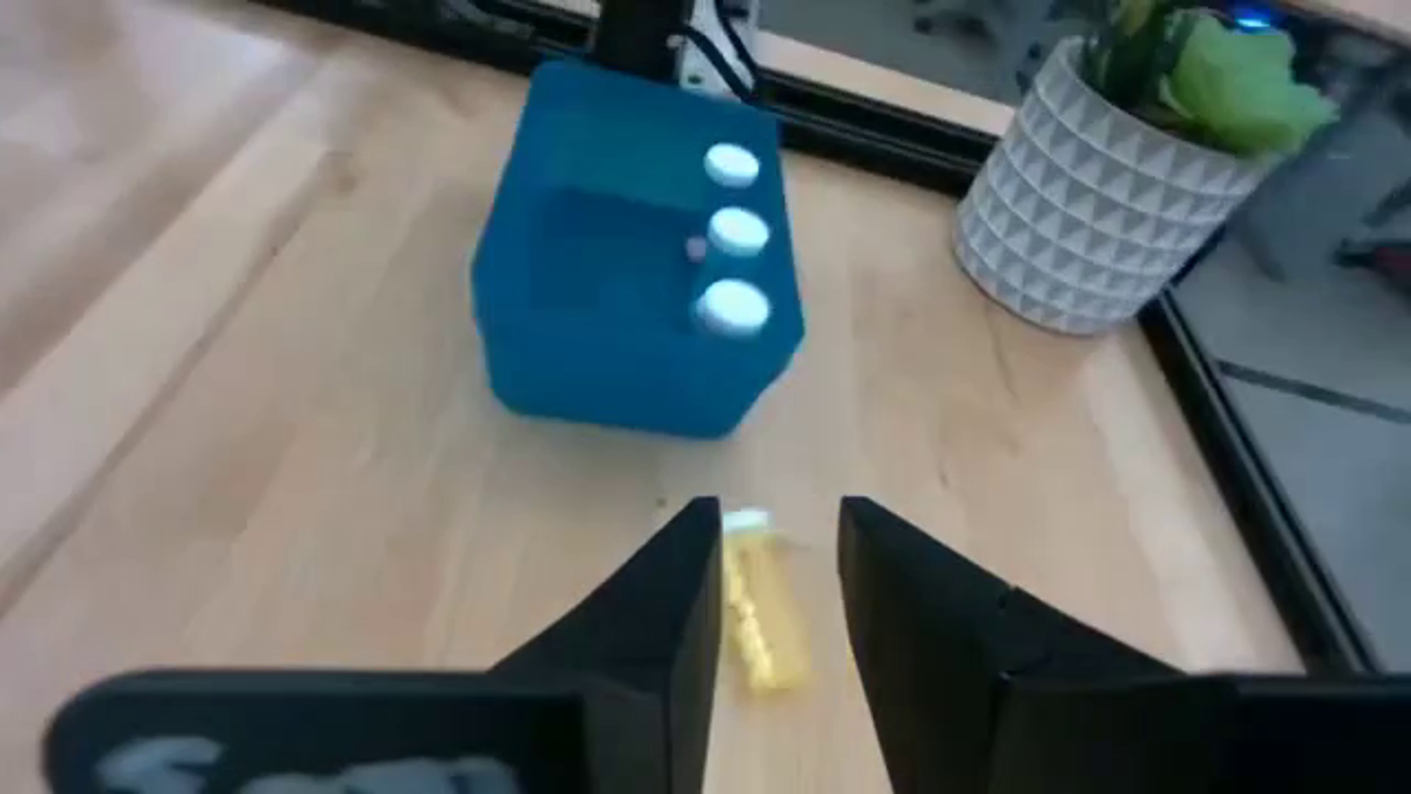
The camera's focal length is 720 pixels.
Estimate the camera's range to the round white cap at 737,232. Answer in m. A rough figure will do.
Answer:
Maybe 0.31 m.
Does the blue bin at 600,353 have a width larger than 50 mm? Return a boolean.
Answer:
true
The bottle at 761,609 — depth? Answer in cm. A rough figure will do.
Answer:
Close to 27 cm.
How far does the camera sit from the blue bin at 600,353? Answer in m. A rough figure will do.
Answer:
0.26 m, roughly.
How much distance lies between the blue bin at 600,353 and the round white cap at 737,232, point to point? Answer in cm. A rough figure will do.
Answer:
It comes to 9 cm.
